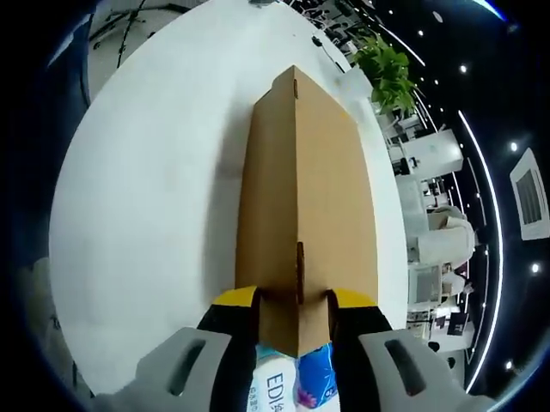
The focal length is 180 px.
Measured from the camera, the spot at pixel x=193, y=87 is 0.172 m away.
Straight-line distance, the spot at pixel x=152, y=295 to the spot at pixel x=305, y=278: 0.130 m.
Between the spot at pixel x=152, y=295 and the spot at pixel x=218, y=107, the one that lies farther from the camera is the spot at pixel x=218, y=107.
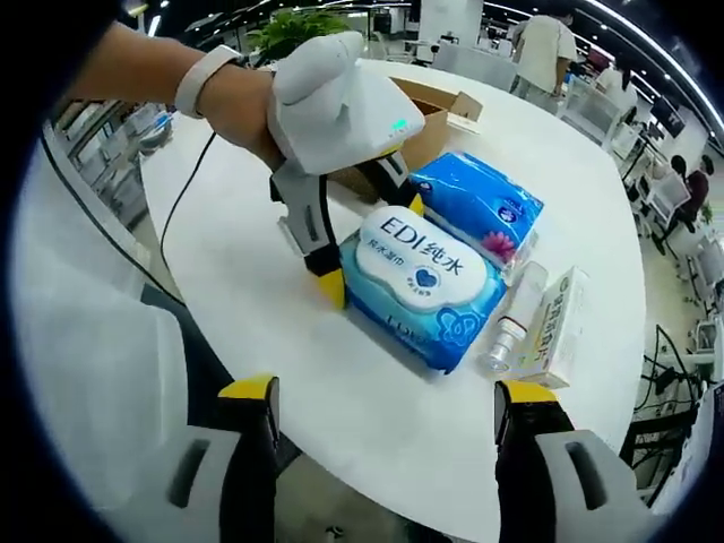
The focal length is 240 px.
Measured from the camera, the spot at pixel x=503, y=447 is 0.067 m away.
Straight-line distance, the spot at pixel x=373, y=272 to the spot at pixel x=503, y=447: 0.141 m.
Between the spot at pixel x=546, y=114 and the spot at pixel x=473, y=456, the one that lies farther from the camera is the spot at pixel x=546, y=114.
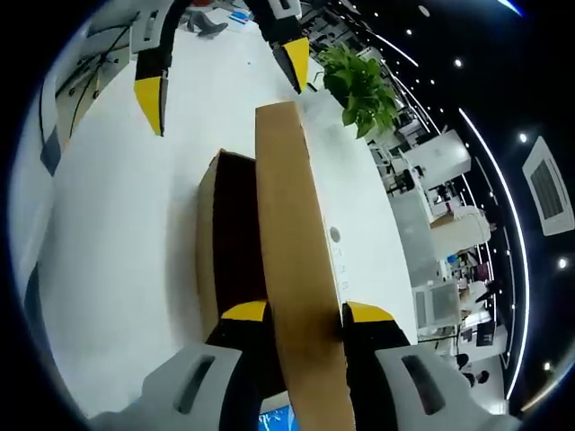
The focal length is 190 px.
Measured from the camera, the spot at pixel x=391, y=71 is 4.635 m away.
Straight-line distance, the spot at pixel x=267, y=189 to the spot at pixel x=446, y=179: 6.400 m.
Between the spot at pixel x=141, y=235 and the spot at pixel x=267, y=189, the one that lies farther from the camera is the spot at pixel x=141, y=235.
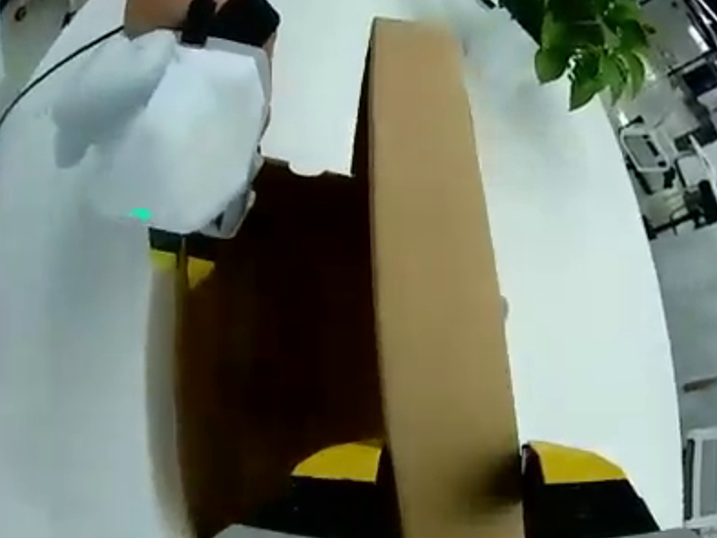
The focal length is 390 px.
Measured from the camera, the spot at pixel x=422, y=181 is 0.127 m away.
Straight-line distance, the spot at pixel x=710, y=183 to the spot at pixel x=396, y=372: 3.548 m.
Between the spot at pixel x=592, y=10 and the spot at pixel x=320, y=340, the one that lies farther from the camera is the spot at pixel x=592, y=10.
